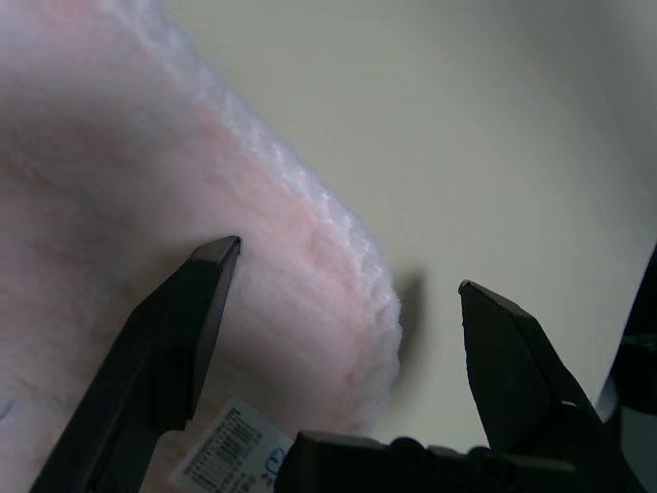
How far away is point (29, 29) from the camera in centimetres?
11.2

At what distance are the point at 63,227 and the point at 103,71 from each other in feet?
0.155

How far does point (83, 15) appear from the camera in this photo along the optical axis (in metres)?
0.115

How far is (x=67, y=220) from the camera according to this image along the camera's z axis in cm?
11.7

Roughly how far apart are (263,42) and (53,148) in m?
0.076

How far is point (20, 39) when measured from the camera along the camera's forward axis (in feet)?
0.366

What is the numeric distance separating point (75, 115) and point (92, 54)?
0.72 inches

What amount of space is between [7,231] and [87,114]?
0.040m

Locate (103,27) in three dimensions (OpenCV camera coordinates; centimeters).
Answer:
(-6.5, -6.4, 11.7)

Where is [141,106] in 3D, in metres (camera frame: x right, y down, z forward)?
(-0.057, -0.043, 0.122)

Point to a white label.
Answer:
(232, 453)

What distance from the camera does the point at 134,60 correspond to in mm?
120

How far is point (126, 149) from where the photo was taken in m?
0.122

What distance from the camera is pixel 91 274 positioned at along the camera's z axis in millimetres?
111

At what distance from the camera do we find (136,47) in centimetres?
11.9
